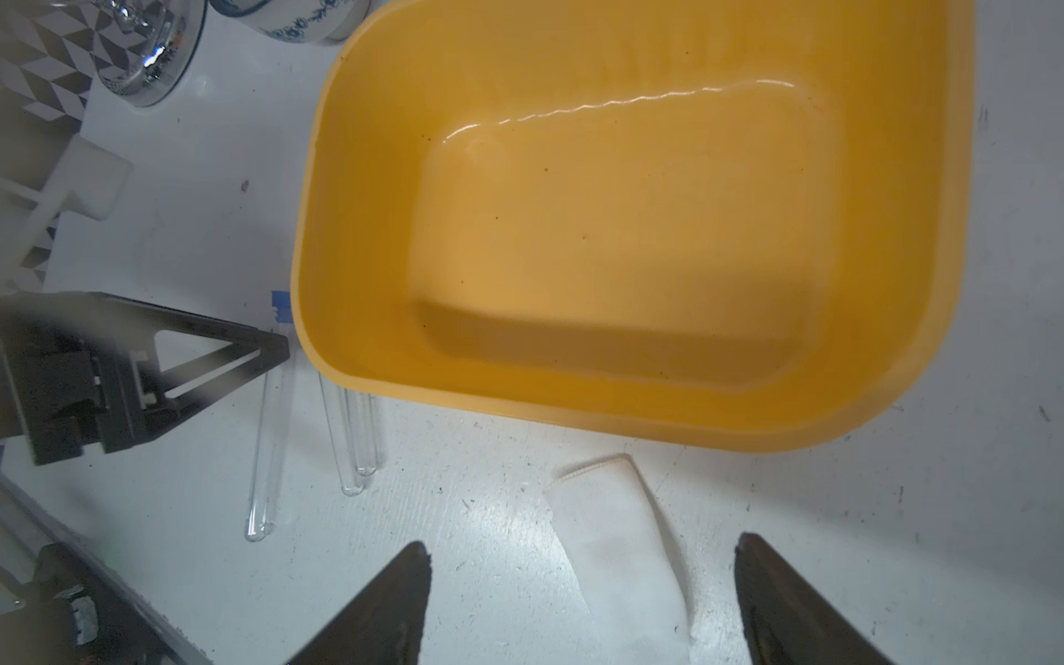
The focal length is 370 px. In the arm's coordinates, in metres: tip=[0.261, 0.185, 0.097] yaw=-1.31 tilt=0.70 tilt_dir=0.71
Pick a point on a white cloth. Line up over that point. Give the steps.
White cloth: at (615, 541)
Where the gripper would land: (621, 491)
Error right in the picture ~ -0.003 m
Error up in the picture ~ -0.021 m
Picture right, in the arm's axes = (cos(yaw), sin(yaw)) = (cos(-1.31), sin(-1.31)) = (0.258, -0.966)
Picture up, in the arm's axes = (-sin(yaw), cos(yaw)) = (0.966, 0.258)
Move = error right * picture right + error up * picture up = -0.003 * (0.258, -0.966) + (-0.021) * (0.966, 0.258) = (-0.021, -0.003) m
Target = tip + move = (0.261, 0.185) + (-0.021, -0.003) = (0.240, 0.182) m
Distance to move = sqrt((-0.021)**2 + (-0.003)**2) = 0.021 m
Lined up already (within 0.02 m)? 0.021 >= 0.02, so no
